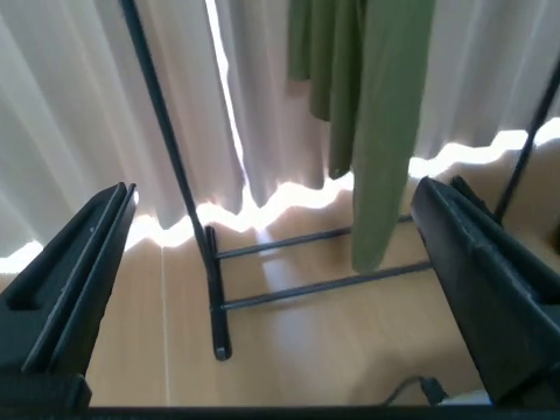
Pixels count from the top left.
the spot at pixel <237, 211> z-depth:
1064 millimeters.
point-to-point distance the spot at pixel <0, 120>–the spot at pixel <417, 266>:
1003 millimeters.
the spot at pixel <228, 232> depth value:
1056 millimeters.
the spot at pixel <237, 211> → the spot at pixel <225, 201> length:
49 millimeters.
true distance the spot at pixel <119, 49> to the spot at pixel <228, 232>:
537 millimeters.
camera depth of the spot at pixel <119, 49>:
720 millimeters.
